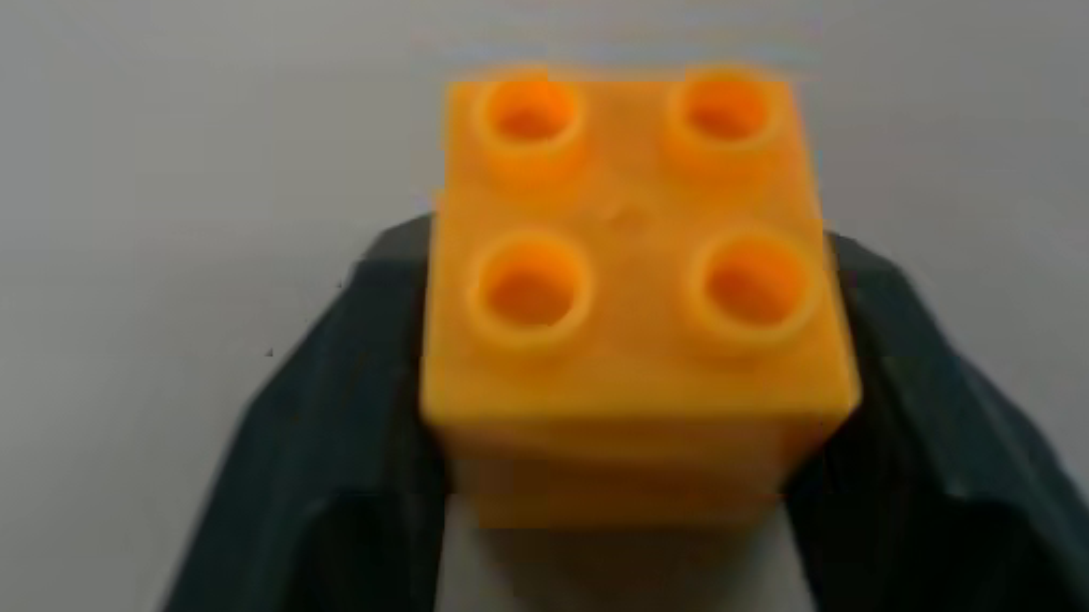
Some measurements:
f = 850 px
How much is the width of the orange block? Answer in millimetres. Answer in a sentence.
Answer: The orange block is approximately 33 mm in width.
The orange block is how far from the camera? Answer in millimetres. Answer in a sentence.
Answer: As far as I can tell, the orange block is 68 mm from the camera.
